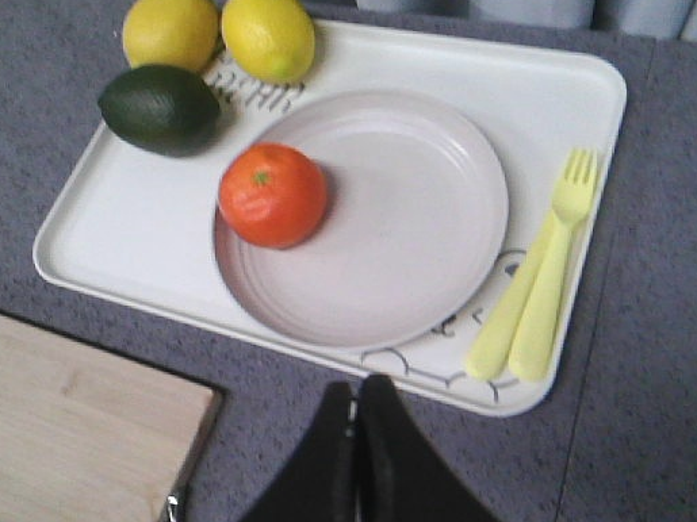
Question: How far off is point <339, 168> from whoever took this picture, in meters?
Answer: 0.482 m

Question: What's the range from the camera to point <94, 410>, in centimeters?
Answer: 42.9 cm

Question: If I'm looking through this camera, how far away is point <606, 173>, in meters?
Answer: 0.432 m

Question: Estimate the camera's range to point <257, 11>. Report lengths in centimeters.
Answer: 47.4 cm

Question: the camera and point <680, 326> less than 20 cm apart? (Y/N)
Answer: N

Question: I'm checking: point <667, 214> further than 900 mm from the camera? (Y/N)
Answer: N

